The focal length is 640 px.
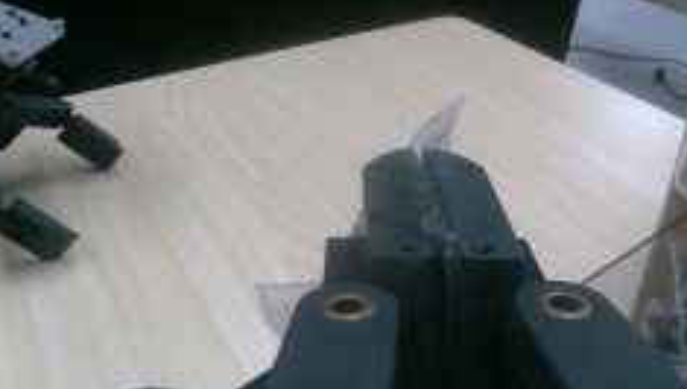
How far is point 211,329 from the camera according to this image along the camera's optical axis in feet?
1.059

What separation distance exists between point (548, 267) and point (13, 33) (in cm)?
31.6

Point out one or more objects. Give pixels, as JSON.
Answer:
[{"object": "small clear packet", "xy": [439, 130]}]

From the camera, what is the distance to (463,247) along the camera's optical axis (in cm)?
8.1

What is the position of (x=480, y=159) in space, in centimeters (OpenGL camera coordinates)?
(9.8, 2.5, -45.0)

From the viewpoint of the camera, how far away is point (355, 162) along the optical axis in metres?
0.445

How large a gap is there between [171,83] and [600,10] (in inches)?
63.28

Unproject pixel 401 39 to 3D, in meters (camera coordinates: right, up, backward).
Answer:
(0.059, 0.155, -0.625)

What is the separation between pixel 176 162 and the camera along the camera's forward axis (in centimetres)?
44.5

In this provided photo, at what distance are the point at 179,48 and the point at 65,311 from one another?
0.659 meters

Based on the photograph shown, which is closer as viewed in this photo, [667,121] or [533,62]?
[667,121]

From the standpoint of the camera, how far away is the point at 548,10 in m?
1.313

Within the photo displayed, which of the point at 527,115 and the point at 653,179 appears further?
the point at 527,115

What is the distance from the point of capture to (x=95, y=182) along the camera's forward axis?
0.425 metres

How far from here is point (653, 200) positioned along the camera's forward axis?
411 millimetres

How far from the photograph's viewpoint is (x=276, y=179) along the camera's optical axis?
0.427 metres

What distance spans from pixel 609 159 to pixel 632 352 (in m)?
0.423

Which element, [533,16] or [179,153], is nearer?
[179,153]
